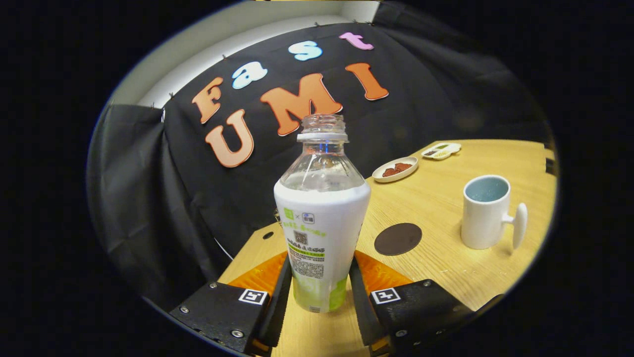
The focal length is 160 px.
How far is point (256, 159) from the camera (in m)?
0.695
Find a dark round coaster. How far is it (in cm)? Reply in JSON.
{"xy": [399, 237], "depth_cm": 27.1}
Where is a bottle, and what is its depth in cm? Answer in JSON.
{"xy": [322, 187], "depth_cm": 8.2}
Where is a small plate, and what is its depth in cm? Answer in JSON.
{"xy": [410, 160], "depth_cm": 60.0}
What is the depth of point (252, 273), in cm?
9.6
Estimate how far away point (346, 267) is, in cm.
10.7
